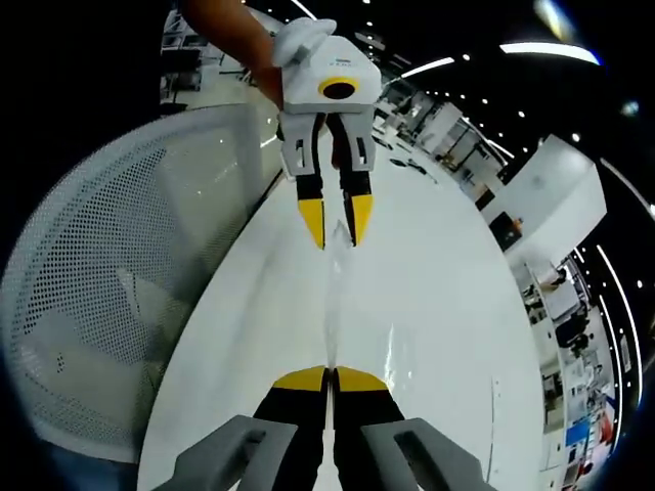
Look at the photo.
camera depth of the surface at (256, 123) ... 28 centimetres.
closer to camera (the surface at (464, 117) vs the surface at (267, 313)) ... The surface at (267, 313).
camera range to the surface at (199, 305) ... 20 centimetres.
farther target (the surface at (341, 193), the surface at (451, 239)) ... The surface at (451, 239).
